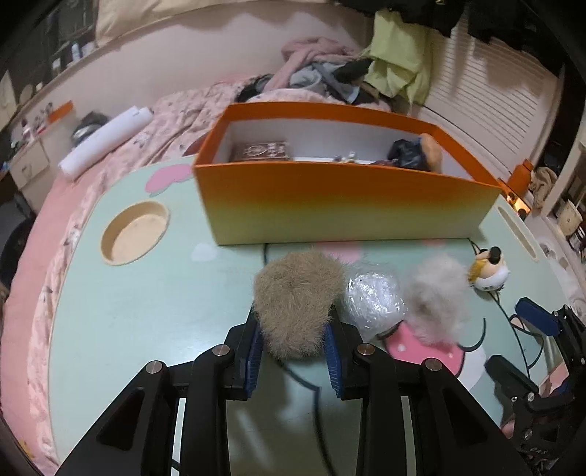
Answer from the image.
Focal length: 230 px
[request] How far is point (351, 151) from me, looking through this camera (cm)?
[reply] I'd say 22.7 cm.
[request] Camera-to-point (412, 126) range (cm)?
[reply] Looks like 19.7 cm.
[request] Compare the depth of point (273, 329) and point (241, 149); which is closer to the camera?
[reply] Closer: point (273, 329)
